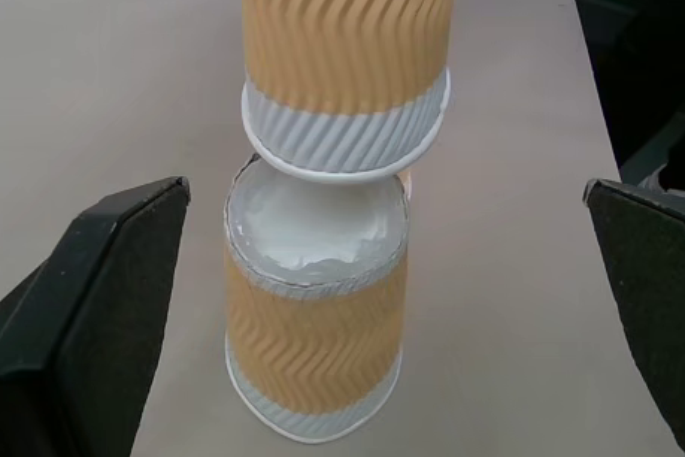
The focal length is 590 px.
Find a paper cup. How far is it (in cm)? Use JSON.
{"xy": [315, 253], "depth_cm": 14.8}
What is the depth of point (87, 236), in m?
0.07
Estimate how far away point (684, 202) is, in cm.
8.3
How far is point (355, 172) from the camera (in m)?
0.13
